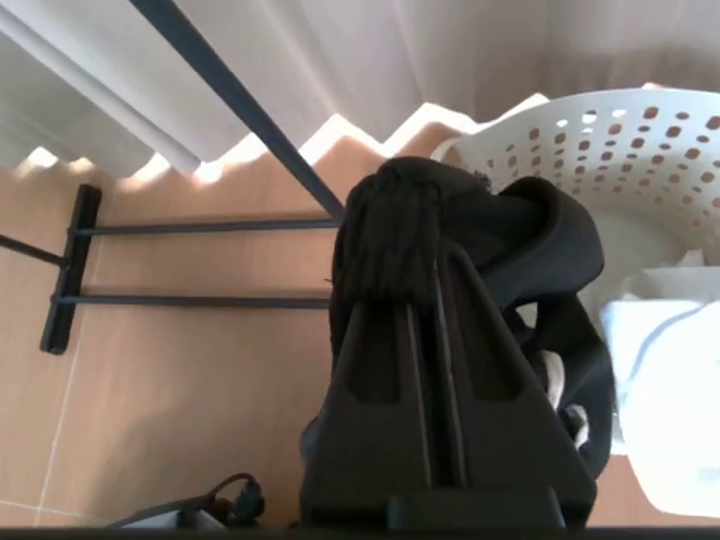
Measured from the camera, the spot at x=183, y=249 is 110.4cm away.
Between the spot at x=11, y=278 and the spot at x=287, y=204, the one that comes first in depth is the spot at x=287, y=204.
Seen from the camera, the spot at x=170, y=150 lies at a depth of 106.3cm.
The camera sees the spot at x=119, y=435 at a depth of 102.0cm.
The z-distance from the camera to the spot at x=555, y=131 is 63.2cm.
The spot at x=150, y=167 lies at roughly 121.0cm from the camera.
